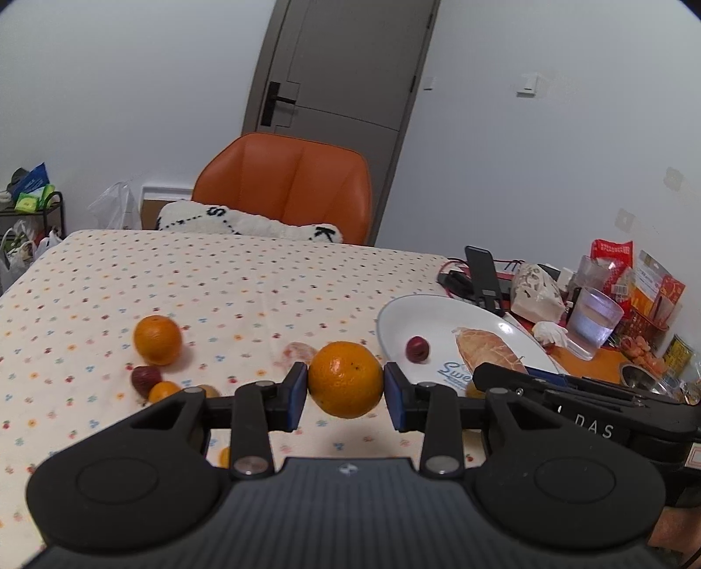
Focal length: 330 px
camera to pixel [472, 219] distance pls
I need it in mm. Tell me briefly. The distance from the camera to pixel [472, 219] is 1242 mm.
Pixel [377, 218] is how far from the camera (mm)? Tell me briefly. Pixel [377, 218] has a depth from the camera of 1939 mm.
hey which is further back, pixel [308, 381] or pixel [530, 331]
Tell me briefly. Looking at pixel [308, 381] and pixel [530, 331], the one further back is pixel [530, 331].
